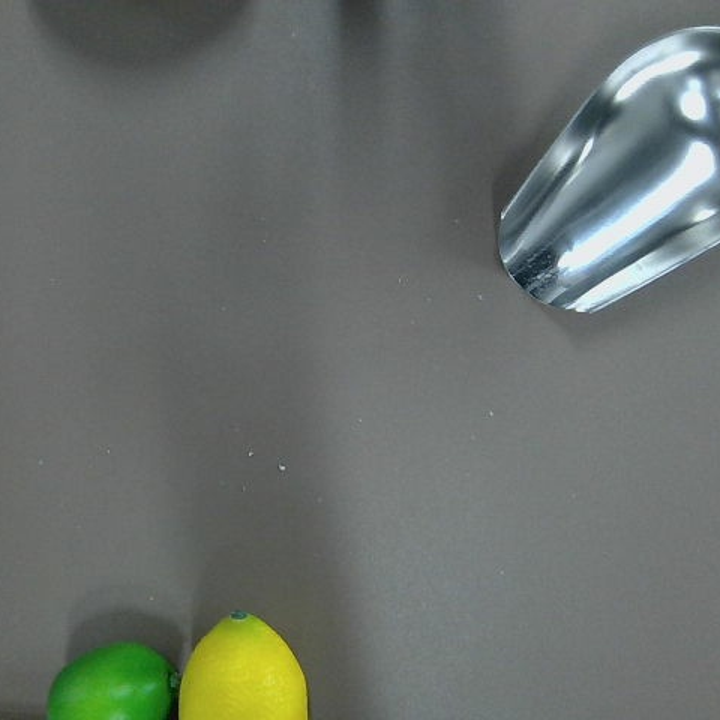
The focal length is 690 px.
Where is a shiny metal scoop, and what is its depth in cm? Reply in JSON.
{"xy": [666, 164], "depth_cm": 33.5}
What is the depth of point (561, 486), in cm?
37.1
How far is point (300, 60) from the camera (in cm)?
37.8
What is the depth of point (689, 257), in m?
0.341
